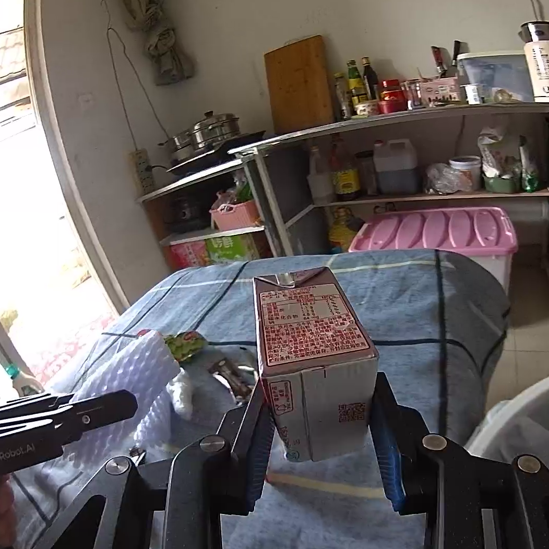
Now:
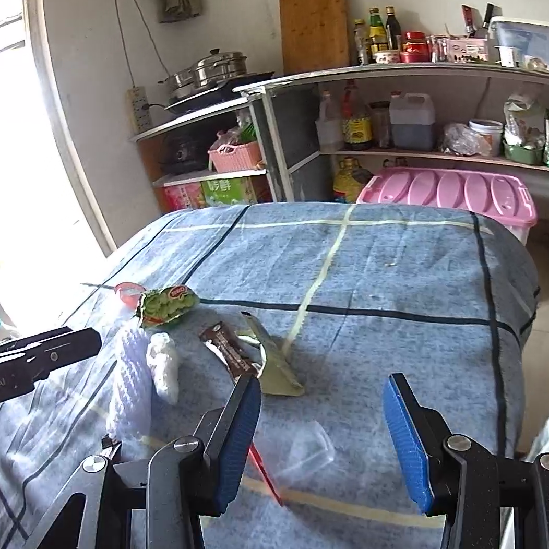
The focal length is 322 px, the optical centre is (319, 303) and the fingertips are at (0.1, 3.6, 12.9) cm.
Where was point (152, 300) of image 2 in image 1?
[169, 343]
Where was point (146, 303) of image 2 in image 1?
[164, 345]
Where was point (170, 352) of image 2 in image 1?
[185, 381]
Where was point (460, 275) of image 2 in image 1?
[418, 306]
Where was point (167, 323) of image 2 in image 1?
[181, 361]
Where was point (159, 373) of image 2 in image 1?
[176, 396]
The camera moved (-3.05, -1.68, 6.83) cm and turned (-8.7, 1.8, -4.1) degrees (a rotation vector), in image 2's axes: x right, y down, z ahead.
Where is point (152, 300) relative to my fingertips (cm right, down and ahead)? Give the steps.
Same point in image 1: (169, 343)
Lens distortion: too large to triangulate
Depth by eye ≈ 29.0 cm
Right of the camera ≈ -16.6 cm
Down from the camera ≈ -0.3 cm
From the fingertips = (right, down, depth) - fingertips = (-16.6, -0.3, 29.0) - (0.1, 3.6, 12.9) = (-16.7, -3.9, 16.1) cm
Is that point where the fingertips would close? no
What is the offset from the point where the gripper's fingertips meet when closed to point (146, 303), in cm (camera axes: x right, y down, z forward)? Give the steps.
Same point in image 1: (164, 345)
Lens distortion: too large to triangulate
Depth by eye ≈ 28.8 cm
Right of the camera ≈ -17.3 cm
Down from the camera ≈ 0.0 cm
From the fingertips = (right, down, depth) - fingertips = (-17.3, 0.0, 28.8) - (0.1, 3.6, 12.9) = (-17.4, -3.6, 15.9) cm
Is that point where the fingertips would close? no
